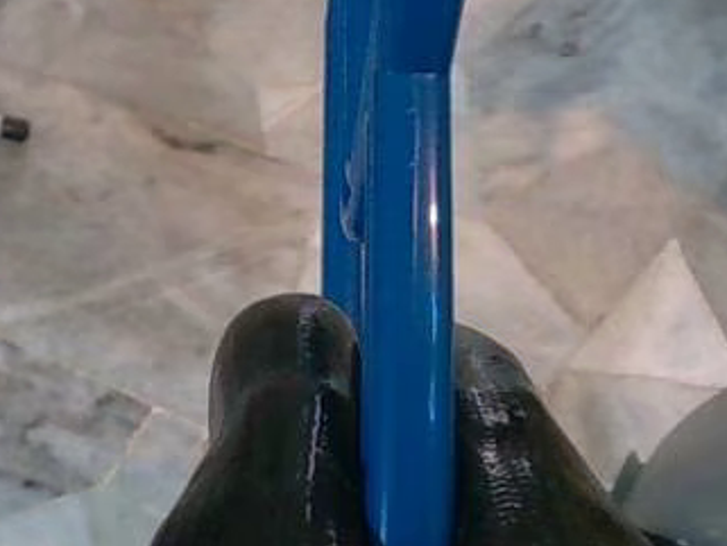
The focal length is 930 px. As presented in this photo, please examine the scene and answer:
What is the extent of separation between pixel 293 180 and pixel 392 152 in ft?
3.071

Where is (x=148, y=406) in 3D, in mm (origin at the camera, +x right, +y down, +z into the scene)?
(-207, 129, 876)

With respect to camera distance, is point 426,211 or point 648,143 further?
point 648,143

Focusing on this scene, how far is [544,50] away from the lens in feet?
3.605

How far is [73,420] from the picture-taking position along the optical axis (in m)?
0.867

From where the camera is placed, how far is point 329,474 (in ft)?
0.208

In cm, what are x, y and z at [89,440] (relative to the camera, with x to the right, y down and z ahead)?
(-26.0, 15.9, 85.8)

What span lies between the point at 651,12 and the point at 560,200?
28.8 cm

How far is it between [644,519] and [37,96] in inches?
33.86

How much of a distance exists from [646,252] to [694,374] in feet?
0.457

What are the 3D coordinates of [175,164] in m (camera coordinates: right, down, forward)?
(-0.205, -0.118, 1.004)

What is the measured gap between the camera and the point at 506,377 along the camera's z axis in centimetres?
7.7

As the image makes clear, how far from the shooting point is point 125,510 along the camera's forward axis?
82.9cm

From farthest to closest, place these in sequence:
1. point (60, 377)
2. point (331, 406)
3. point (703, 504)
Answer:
point (60, 377) > point (703, 504) > point (331, 406)

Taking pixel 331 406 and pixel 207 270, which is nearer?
pixel 331 406

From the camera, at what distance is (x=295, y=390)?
2.80 inches

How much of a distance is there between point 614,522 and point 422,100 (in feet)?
0.114

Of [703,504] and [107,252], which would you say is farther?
[107,252]

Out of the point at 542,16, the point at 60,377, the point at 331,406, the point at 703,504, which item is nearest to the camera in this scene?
the point at 331,406

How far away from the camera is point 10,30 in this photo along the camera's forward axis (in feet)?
3.590

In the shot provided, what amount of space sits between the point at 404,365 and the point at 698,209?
98.6 centimetres

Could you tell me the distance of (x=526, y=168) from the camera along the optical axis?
102.3cm

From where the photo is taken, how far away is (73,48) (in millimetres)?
1080
